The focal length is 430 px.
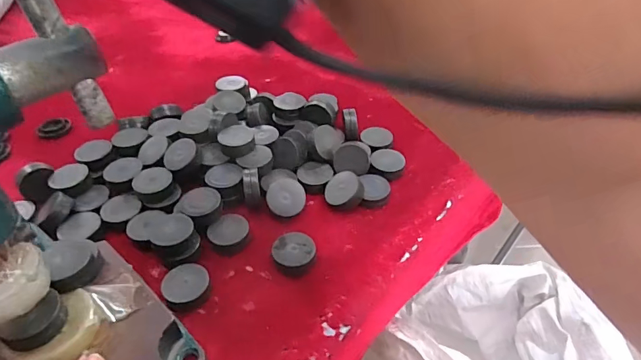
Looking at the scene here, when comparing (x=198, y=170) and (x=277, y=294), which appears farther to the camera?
(x=198, y=170)

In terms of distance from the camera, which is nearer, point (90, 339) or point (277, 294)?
point (90, 339)

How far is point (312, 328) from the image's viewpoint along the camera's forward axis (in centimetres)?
28.3

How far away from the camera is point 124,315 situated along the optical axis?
0.858 feet

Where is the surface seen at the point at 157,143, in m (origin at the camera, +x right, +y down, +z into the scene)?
(-0.154, -0.035, 0.403)

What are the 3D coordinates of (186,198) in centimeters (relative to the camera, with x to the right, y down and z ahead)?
(-11.1, 1.6, 35.6)

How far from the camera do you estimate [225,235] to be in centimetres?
33.9

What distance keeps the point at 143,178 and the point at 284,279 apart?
156mm

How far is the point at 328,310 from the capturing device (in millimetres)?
291

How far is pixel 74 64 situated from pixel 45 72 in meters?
0.013

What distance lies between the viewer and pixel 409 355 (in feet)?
1.219

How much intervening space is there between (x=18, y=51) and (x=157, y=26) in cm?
58.9

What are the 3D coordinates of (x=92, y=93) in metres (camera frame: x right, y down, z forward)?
(-0.116, -0.044, 0.217)

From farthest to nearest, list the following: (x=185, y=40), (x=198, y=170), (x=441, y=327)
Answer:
(x=185, y=40) > (x=441, y=327) > (x=198, y=170)

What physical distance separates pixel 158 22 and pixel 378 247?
2.023 ft

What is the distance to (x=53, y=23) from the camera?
0.199m

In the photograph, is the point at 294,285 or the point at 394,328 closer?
the point at 294,285

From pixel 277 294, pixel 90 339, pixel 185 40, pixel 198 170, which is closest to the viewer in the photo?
pixel 90 339

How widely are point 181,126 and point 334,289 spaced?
22.9cm

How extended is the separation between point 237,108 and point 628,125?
374 millimetres

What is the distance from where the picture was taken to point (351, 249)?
1.098 ft

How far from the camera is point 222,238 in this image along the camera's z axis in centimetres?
33.8

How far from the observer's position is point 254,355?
273mm
